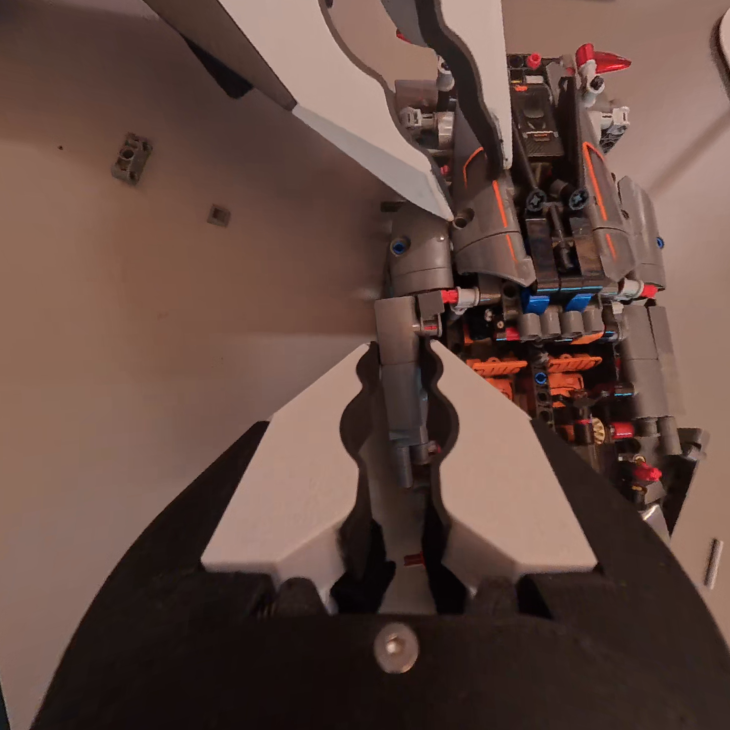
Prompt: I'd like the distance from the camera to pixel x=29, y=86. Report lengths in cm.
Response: Looks like 21.0 centimeters.

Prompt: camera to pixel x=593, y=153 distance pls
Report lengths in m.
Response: I'd estimate 0.143 meters.

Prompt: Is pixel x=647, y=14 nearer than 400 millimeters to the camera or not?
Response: yep

